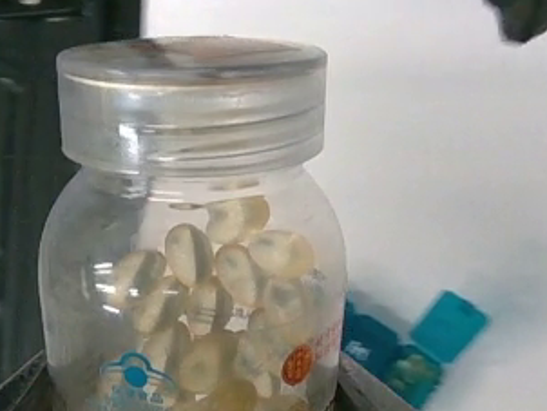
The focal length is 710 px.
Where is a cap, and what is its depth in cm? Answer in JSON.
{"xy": [203, 107], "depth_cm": 8.9}
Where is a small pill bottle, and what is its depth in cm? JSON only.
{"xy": [196, 263], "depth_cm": 9.7}
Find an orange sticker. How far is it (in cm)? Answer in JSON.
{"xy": [296, 366], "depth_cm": 10.7}
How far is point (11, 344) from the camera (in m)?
0.454
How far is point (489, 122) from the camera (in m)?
0.420
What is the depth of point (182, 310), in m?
0.098
